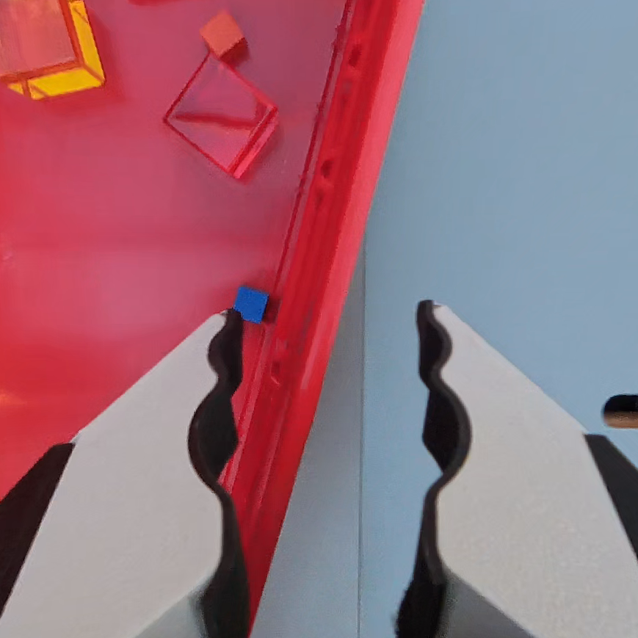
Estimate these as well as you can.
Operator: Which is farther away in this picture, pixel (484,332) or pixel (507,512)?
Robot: Pixel (484,332).
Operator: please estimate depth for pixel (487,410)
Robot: ~3.8 inches.
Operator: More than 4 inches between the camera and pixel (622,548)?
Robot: No.
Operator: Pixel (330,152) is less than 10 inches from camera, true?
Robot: Yes.
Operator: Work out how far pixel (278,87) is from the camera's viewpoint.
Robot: ~7.9 inches.
